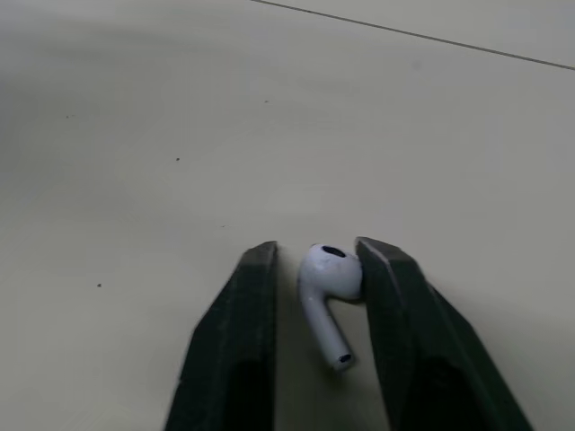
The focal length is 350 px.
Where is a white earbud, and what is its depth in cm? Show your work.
Location: (329, 287)
Edge pixels: (322, 353), (333, 247)
Apparent size = √((333 - 322)² + (353 - 247)²) = 107 px
Real size ≈ 2.8 cm
Depth = focal length × real size / apparent size = 350 × 2.8 / 107 = 9.2 cm
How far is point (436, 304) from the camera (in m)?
0.07
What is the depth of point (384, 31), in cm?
17.2
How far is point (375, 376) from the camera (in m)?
0.08
